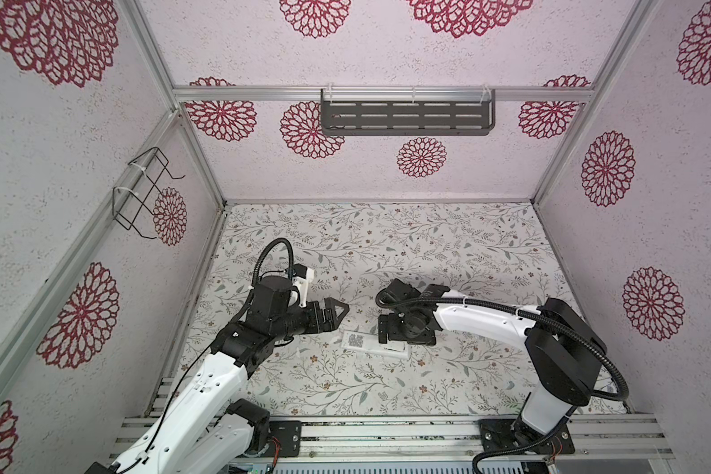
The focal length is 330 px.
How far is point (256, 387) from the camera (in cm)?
82.9
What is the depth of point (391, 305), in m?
0.72
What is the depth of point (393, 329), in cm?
78.8
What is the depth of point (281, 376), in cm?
84.6
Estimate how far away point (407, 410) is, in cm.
79.4
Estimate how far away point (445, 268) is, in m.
1.05
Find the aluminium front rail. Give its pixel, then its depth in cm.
(285, 440), 74.5 cm
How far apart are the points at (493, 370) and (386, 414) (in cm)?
29.3
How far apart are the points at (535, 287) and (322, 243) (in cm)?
67.6
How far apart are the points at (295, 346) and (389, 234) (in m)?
0.47
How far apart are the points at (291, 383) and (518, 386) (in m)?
0.57
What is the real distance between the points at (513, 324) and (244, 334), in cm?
42.9
